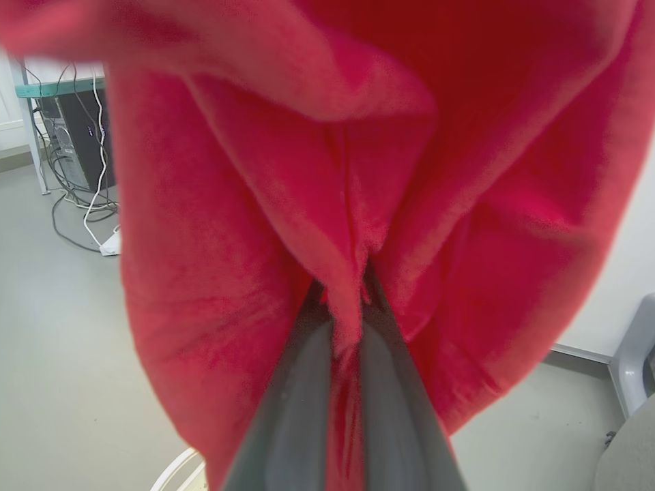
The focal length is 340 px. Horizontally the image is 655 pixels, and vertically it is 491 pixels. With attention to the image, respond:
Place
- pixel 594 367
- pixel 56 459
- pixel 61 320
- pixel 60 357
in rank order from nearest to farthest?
pixel 56 459 < pixel 594 367 < pixel 60 357 < pixel 61 320

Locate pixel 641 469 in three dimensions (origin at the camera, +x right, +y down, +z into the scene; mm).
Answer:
(321, 231, 306)

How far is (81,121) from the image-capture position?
1.500 m

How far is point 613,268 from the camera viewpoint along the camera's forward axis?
1.734ft

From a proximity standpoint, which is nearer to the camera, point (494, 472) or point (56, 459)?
point (494, 472)

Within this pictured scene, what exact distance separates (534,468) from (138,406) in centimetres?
72.8

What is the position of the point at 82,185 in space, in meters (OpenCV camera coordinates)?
(-1.180, -0.291, 1.646)

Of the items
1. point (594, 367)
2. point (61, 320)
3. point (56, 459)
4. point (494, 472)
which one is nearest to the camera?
point (494, 472)

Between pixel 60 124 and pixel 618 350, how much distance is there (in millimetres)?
2069

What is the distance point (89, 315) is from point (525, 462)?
41.19 inches

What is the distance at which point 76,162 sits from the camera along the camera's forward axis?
1574 mm

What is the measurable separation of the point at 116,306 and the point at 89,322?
71 mm

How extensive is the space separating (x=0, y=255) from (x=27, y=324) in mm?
530

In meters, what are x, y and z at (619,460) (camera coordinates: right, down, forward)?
(0.337, 0.251, 0.351)

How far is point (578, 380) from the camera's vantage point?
648mm

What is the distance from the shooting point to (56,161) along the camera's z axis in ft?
5.427

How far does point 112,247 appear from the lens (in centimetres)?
117.0

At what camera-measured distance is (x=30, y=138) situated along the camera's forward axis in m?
1.579

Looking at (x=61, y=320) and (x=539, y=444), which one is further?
(x=61, y=320)

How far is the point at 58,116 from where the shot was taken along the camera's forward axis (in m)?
1.457

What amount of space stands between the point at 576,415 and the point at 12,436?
3.454 ft

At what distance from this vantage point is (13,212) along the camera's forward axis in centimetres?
154.0
